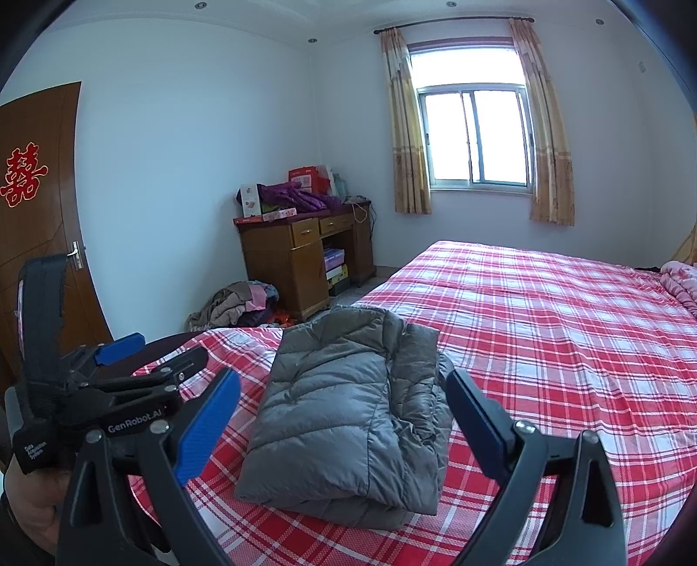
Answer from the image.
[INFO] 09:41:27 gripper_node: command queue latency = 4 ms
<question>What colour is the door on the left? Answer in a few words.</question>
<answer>Dark brown</answer>
<question>Can you tell how far pixel (x=419, y=326) is from the camera? In centimetres, please. A rough figure will do. Tell me briefly.</question>
<answer>I'd say 39 centimetres.</answer>
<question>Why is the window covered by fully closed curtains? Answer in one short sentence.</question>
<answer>The curtains are not closed; they are drawn to the sides of the window.</answer>
<question>depth of pixel (x=159, y=402)
In centimetres, please. A rough figure will do. Tell me briefly.</question>
<answer>About 11 centimetres.</answer>
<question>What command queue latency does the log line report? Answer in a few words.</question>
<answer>4 ms</answer>
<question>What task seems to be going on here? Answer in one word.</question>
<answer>Folding</answer>
<question>Please tell me the depth of pixel (x=451, y=493) as seen from the camera. In centimetres, please. A rough figure will do. Tell me briefly.</question>
<answer>Its depth is about 25 centimetres.</answer>
<question>Which one is farther, camera-wise: pixel (x=160, y=149) or the folded grey quilted puffer jacket at (x=348, y=418)? Tell me briefly.</question>
<answer>Pixel (x=160, y=149) is the more distant one.</answer>
